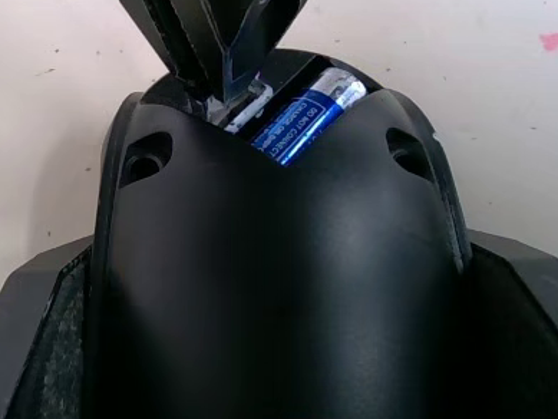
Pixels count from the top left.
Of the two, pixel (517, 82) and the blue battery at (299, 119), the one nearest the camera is the blue battery at (299, 119).
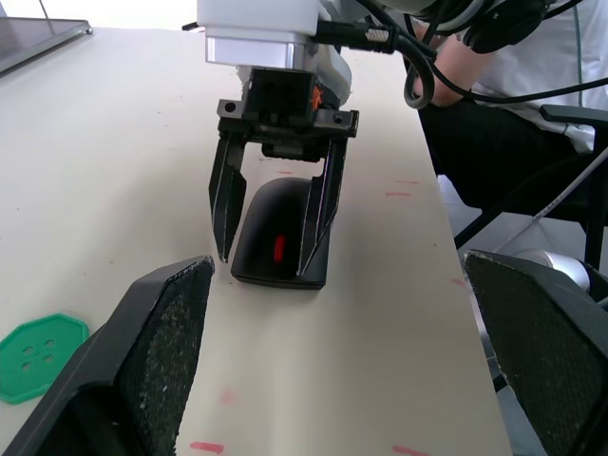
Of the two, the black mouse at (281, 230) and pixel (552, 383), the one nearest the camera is pixel (552, 383).
